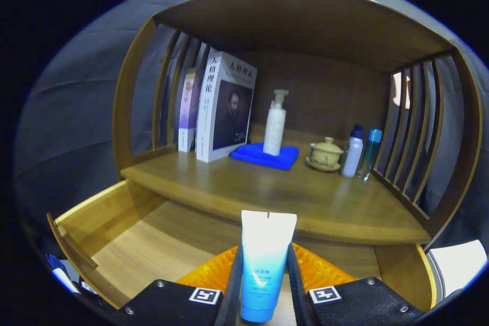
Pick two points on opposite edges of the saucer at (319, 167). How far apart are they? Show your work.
Physical size ~ 7.9 cm
Opposite edges: (305, 161), (338, 169)
Apparent size = sqrt((338 - 305)**2 + (169 - 161)**2) = 34 px
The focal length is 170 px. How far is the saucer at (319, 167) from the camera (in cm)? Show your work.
Depth = focal length * physical size / apparent size = 170 * 7.9 / 34 = 39.5 cm
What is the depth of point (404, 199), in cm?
25.0
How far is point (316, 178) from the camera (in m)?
0.34
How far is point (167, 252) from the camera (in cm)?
22.9
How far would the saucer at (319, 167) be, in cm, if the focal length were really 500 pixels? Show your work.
Depth = focal length * physical size / apparent size = 500 * 7.9 / 34 = 116.2 cm
